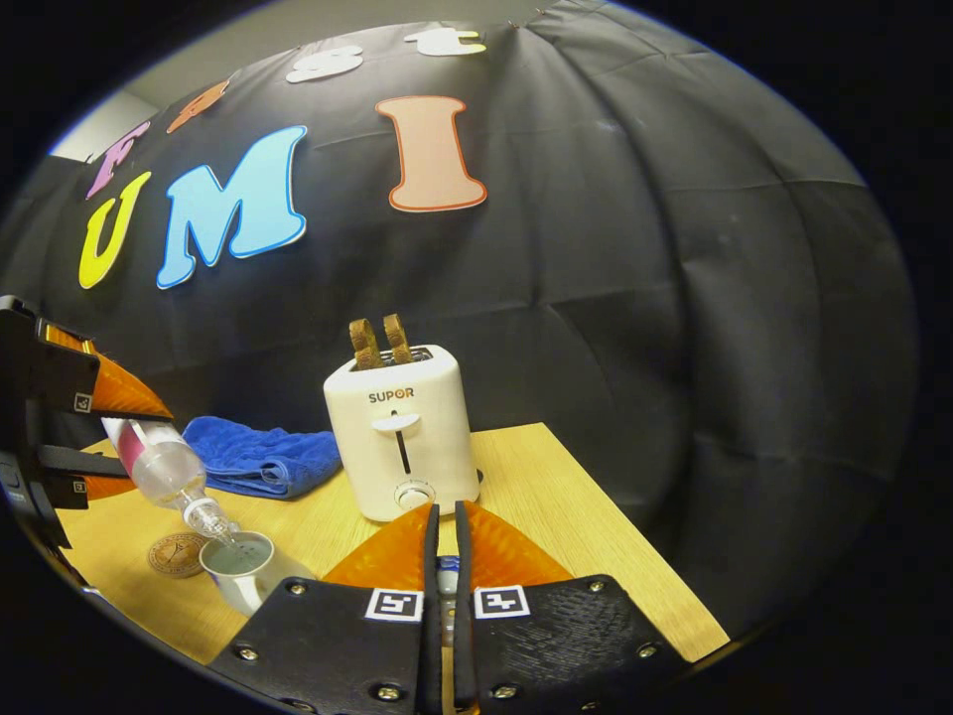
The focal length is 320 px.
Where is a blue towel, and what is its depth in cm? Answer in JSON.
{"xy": [271, 465], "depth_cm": 32.5}
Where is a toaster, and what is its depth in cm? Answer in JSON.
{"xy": [395, 403], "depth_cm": 23.9}
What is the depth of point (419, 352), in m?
0.364
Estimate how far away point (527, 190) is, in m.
0.440
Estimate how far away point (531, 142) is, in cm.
42.0
